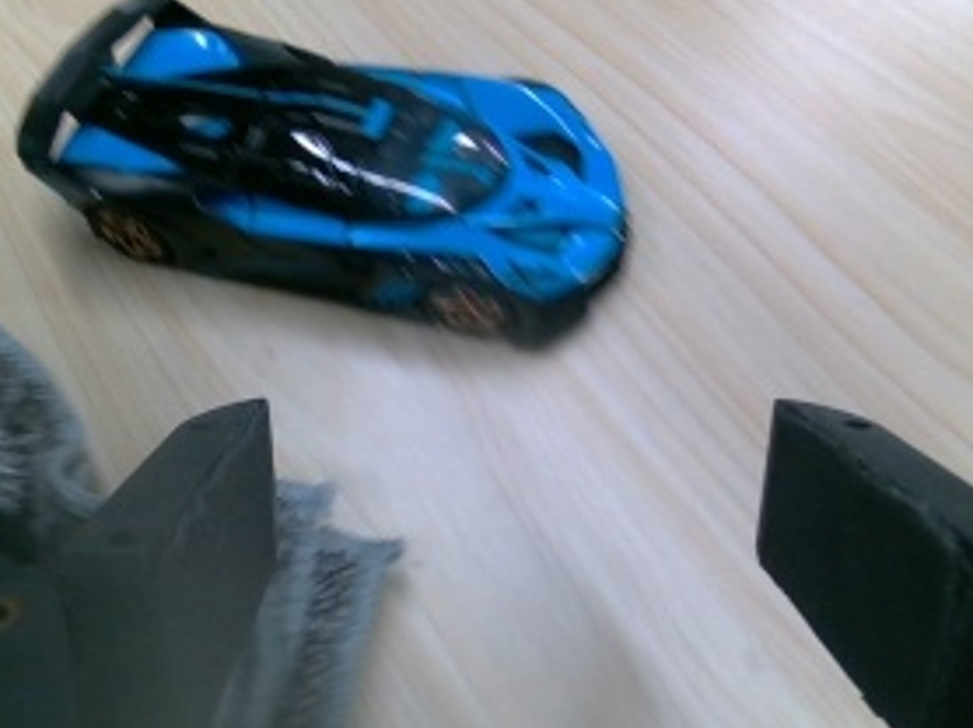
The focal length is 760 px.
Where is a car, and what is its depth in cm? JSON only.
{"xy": [400, 190], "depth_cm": 18.1}
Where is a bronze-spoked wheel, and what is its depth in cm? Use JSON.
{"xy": [124, 229], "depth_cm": 19.6}
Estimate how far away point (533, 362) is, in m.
0.187
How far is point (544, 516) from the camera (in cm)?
16.8
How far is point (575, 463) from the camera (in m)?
0.174
